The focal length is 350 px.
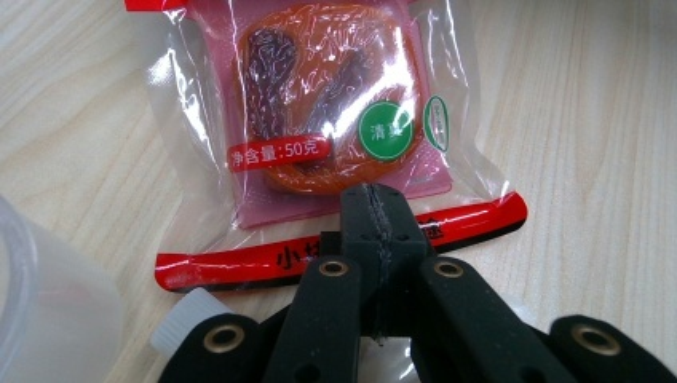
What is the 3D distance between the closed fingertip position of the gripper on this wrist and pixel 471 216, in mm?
34

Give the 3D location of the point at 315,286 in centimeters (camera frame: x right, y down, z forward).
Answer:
(-0.4, 1.7, 6.4)

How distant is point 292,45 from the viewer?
10.1cm

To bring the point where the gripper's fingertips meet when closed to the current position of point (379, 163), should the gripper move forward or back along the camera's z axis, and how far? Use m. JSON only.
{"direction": "back", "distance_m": 0.023}

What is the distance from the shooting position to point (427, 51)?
15.0 cm

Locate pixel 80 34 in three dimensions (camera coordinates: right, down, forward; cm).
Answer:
(-10.6, -6.5, 14.1)

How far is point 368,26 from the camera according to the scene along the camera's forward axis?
9.7cm

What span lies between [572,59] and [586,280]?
0.101 m

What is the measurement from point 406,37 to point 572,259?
9.0 centimetres

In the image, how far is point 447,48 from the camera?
152 mm

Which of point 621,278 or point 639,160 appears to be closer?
point 621,278

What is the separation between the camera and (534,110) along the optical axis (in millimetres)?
141

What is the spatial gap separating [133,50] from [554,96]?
17.5cm

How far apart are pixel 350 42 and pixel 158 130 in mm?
76

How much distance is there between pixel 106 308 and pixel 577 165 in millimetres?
167

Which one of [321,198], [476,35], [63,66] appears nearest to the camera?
[321,198]

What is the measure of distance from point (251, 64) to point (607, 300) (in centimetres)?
13.2

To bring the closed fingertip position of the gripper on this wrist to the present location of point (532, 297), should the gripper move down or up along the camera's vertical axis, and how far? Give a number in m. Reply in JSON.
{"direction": "down", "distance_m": 0.026}

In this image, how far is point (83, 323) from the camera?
0.093 meters

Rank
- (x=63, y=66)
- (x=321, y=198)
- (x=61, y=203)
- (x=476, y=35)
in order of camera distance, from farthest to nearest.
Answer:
1. (x=476, y=35)
2. (x=63, y=66)
3. (x=61, y=203)
4. (x=321, y=198)

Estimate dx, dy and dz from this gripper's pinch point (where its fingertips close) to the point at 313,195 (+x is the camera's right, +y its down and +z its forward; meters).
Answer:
(-0.016, -0.006, -0.023)

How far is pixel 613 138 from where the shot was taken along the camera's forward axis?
138mm

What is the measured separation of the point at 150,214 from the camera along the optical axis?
0.365ft

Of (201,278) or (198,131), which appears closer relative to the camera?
(201,278)

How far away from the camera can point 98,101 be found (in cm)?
12.8

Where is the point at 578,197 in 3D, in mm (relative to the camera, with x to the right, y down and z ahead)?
(87, 2, 125)

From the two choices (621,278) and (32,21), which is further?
(32,21)
